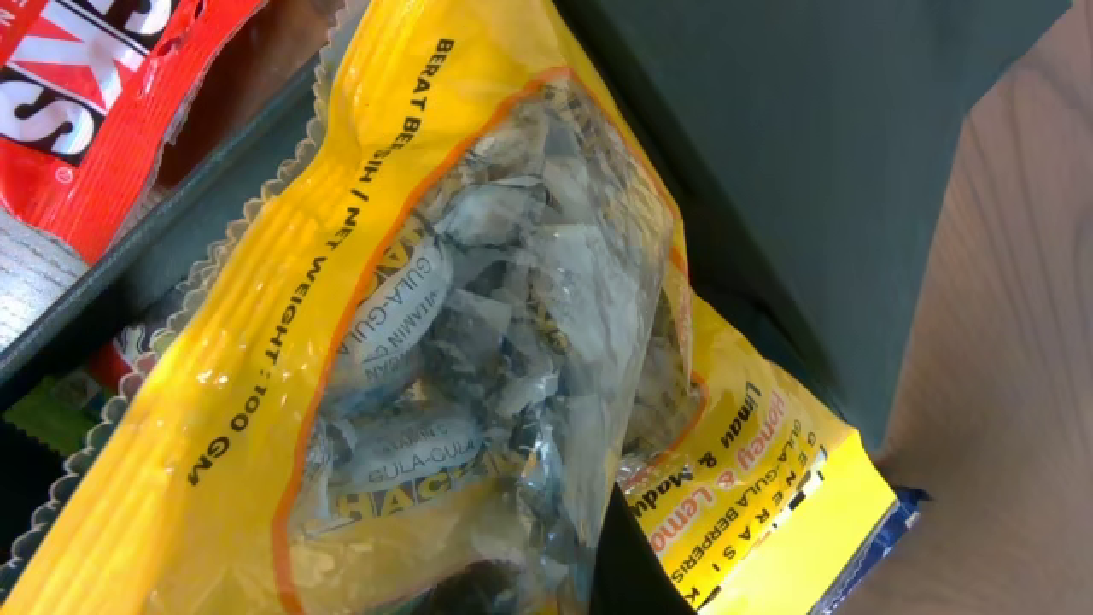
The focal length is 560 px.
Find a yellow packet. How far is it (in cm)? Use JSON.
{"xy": [359, 460], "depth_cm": 7.5}
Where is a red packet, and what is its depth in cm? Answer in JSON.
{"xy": [105, 58], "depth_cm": 12.5}
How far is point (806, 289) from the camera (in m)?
0.163
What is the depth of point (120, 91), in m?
0.127
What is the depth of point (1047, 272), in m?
0.330
